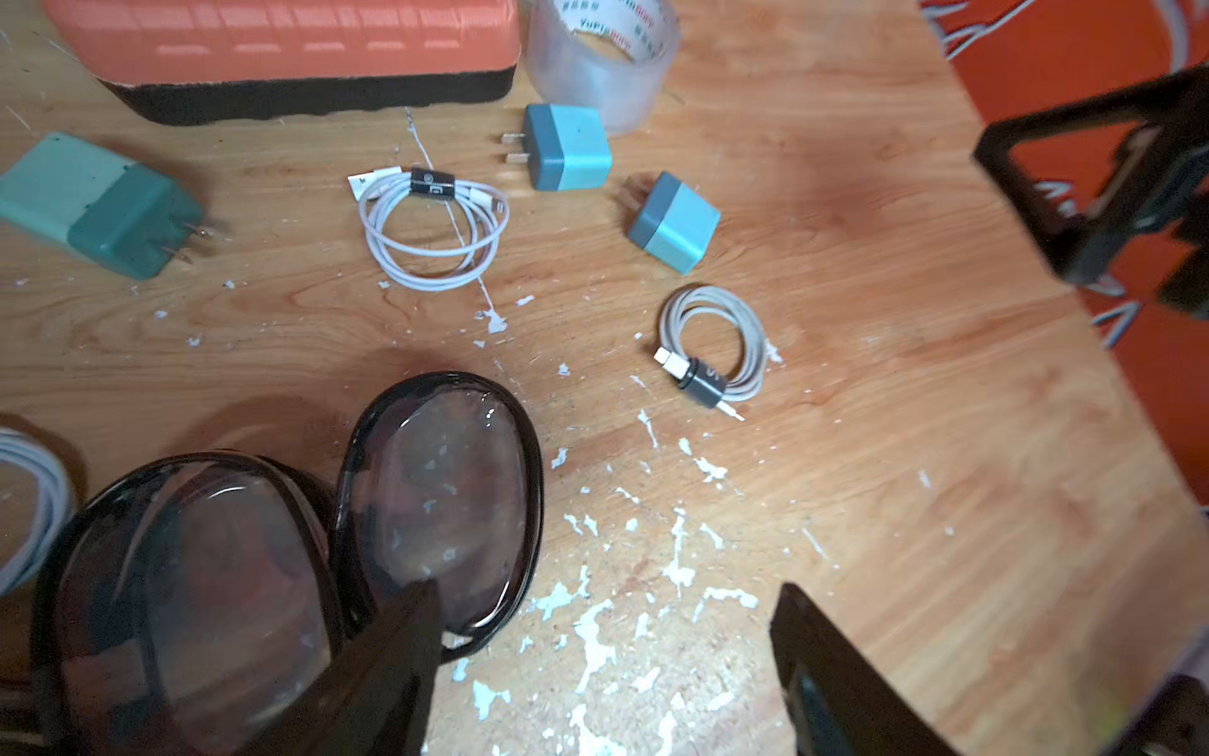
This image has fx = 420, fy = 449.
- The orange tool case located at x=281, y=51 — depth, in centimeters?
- 18.8 cm.
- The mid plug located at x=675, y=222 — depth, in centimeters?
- 25.0 cm.
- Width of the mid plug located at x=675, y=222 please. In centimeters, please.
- 4.3 cm.
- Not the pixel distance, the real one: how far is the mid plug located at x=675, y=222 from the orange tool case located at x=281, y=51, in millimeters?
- 202 mm.
